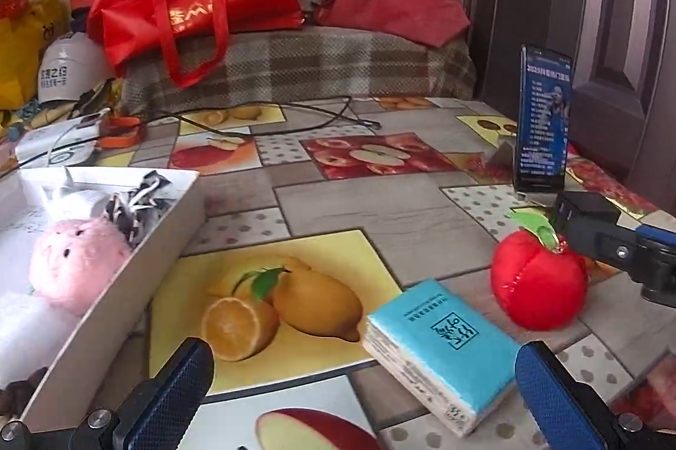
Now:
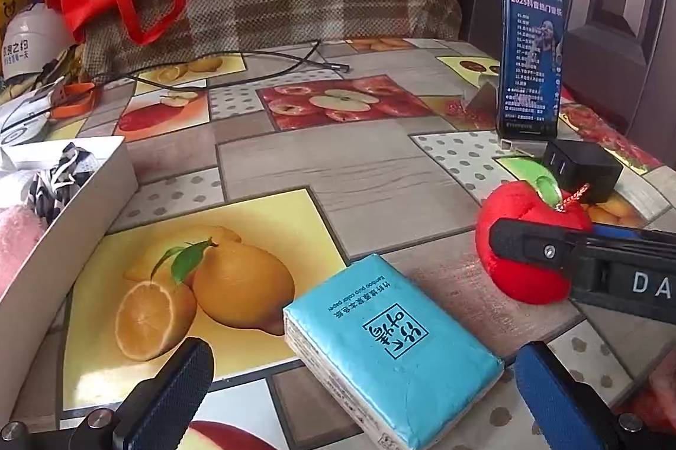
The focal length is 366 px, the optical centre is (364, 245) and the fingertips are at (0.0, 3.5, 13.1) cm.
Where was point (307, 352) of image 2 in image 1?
[385, 350]
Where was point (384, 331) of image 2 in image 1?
[446, 331]
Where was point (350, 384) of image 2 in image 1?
[424, 369]
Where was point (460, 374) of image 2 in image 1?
[502, 363]
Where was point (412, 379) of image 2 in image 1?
[470, 363]
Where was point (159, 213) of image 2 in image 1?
[230, 242]
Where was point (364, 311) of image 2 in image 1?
[430, 317]
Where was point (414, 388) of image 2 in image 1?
[473, 370]
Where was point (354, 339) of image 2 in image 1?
[425, 336]
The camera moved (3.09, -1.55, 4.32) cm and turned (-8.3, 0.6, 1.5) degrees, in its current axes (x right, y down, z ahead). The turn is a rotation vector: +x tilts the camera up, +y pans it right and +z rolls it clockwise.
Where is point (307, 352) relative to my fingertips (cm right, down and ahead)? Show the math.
In image 1: (385, 350)
Lens distortion: small
Without the rotation = (385, 350) rotated by (8.3, -0.6, -1.5) degrees = (383, 294)
Parallax in x = 383 - 307 = 76 px
Pixels from centre = 383 - 364 = 19 px
Depth = (focal length * move right - pixels from centre * move ahead) / parallax = (366 * 3.09 - 19 * 4.32) / 76 = (1130.94 - 82.08) / 76 = 1048.86 / 76 = 13.8 cm
Right of the camera ~ -2.2 cm
Down from the camera ~ 4.2 cm
Offset = (right, down, depth) - fingertips = (-2.2, 4.2, 13.8) - (0.0, 3.5, 13.1) = (-2.2, 0.7, 0.7) cm
If I closed now, would that point be between the fingertips? maybe
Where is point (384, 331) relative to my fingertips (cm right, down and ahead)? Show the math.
In image 1: (446, 331)
Lens distortion: small
Without the rotation = (446, 331) rotated by (8.3, -0.6, -1.5) degrees = (442, 274)
Parallax in x = 442 - 384 = 58 px
Pixels from centre = 442 - 364 = 78 px
Depth = (focal length * move right - pixels from centre * move ahead) / parallax = (366 * 3.09 - 78 * 4.32) / 58 = (1130.94 - 336.96) / 58 = 793.98 / 58 = 13.7 cm
Right of the camera = (x - centre x) * depth / focal length = (384 - 364) * 13.7 / 366 = 0.7 cm
Down from the camera = (y - centre y) * depth / focal length = (331 - 245) * 13.7 / 366 = 3.2 cm
Offset = (right, down, depth) - fingertips = (0.7, 3.2, 13.7) - (0.0, 3.5, 13.1) = (0.7, -0.3, 0.6) cm
If I closed now, would that point be between the fingertips? maybe
